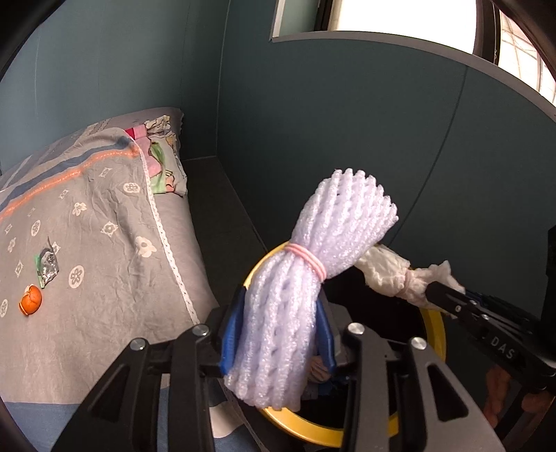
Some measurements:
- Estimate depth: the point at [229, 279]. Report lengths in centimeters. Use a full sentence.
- The camera sees the point at [229, 279] at a depth of 85.3 centimeters.
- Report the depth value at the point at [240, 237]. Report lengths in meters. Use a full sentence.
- From the viewpoint of this photo, the point at [240, 237] is 1.018 meters away.
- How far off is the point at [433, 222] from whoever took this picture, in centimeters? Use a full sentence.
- The camera is separated from the point at [433, 222] by 28.2 centimeters.
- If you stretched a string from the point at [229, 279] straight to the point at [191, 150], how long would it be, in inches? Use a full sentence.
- Measured in 3D, the distance from the point at [229, 279] to the point at [191, 150] is 45.3 inches.
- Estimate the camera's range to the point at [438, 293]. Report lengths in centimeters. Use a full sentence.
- The point at [438, 293] is at a depth of 13.6 centimeters.
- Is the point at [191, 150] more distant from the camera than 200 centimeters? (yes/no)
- No.
